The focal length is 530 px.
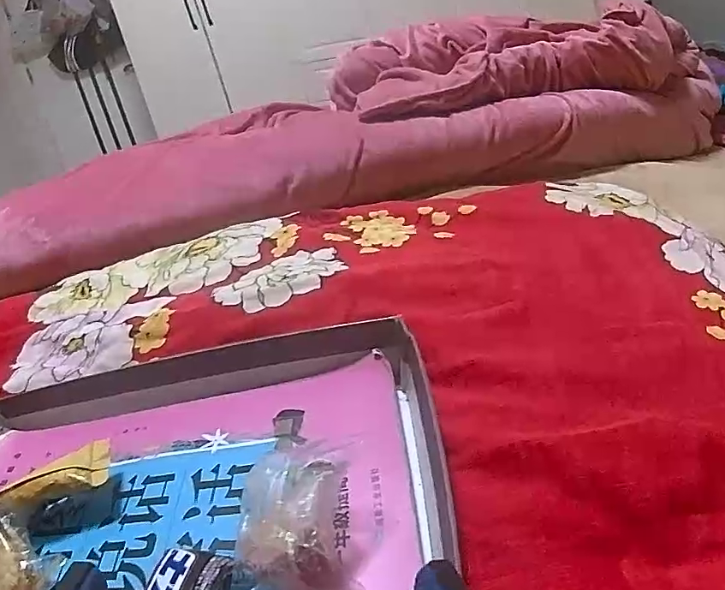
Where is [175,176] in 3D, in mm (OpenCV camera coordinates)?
(-238, -166, 658)

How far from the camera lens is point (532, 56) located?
75.9cm

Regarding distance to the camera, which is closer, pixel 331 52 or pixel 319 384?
pixel 319 384

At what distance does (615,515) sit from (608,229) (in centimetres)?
28.4

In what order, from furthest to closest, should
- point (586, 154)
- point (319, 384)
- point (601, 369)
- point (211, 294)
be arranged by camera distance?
1. point (586, 154)
2. point (211, 294)
3. point (319, 384)
4. point (601, 369)

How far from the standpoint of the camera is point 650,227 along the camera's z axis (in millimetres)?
408

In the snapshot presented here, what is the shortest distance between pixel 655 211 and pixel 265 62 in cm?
235.6

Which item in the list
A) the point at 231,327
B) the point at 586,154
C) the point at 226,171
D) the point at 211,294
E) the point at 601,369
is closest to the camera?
the point at 601,369

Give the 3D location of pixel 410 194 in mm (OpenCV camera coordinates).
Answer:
(63, -129, 665)

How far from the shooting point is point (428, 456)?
0.225m

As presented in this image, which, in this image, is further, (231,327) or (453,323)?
(231,327)

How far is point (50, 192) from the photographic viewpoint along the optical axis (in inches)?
26.87

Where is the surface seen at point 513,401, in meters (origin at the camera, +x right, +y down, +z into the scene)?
(0.077, 0.050, 0.255)

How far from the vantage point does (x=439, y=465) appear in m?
0.198

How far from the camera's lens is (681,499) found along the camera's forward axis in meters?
0.186

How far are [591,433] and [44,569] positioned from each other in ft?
0.859

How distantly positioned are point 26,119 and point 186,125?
4.267 feet

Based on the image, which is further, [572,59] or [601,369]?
[572,59]

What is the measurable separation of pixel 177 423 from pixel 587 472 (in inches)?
9.07

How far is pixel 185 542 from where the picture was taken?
21.0 centimetres

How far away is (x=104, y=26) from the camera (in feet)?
8.783

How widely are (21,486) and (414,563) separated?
0.666ft

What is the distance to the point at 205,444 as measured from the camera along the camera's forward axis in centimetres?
27.3
